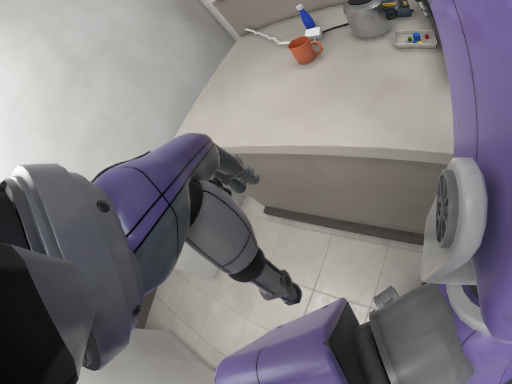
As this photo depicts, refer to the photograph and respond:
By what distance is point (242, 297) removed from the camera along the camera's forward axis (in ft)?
4.635

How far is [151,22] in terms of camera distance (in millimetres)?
948

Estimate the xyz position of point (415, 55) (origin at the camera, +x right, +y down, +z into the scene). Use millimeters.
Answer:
(492, -421, 468)

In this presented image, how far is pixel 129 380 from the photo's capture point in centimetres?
75.3

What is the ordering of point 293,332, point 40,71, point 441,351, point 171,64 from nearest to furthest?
point 441,351 → point 293,332 → point 40,71 → point 171,64

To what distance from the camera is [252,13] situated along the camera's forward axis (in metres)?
1.065

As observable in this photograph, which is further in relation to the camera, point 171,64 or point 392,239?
point 171,64

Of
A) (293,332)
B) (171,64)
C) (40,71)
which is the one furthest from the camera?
(171,64)

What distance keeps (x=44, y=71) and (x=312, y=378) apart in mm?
1319

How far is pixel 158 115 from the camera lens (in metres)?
1.133

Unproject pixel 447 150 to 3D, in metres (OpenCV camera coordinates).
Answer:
(0.407, -0.088, 0.343)

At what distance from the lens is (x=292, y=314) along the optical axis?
117.9 centimetres

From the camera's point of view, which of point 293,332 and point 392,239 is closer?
point 293,332

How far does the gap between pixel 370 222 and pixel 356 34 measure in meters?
0.892

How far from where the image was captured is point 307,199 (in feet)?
3.561

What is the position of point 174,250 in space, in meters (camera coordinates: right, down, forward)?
(-0.028, 0.020, 0.071)

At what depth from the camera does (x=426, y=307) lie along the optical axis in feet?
0.391

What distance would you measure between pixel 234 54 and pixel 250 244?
136.0cm

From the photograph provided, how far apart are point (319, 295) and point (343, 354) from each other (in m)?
1.185

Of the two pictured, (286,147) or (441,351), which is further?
(286,147)

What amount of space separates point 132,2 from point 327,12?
3.623 ft

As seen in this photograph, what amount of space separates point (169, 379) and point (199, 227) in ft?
4.895

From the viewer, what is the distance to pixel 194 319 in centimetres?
154.1
